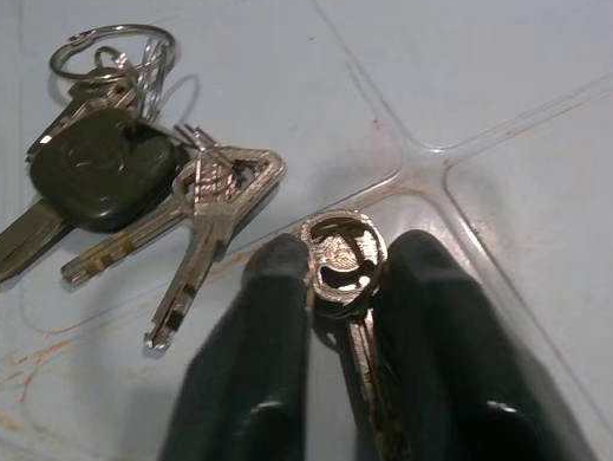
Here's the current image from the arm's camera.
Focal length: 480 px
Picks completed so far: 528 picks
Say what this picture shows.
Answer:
Dark gripper fingers are around a metal key with a round head, next to a bunch of keys on a pale surface.
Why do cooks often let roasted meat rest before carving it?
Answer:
Resting helps the meat hold on to its juices when it is cut.
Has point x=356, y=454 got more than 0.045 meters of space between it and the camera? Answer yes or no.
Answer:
yes
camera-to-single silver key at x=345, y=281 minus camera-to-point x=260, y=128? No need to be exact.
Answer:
-0.02 meters
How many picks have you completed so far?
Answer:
528 picks
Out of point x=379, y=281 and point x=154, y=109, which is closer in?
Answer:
point x=379, y=281
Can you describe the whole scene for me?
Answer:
You are looking down at a pale, glossy surface with shallow grooves and some rusty-orange marks. A bunch of keys on a metal ring lies at the upper left, including one with a dark plastic head. Your two dark fingers are on either side of a separate metal key with a round head.
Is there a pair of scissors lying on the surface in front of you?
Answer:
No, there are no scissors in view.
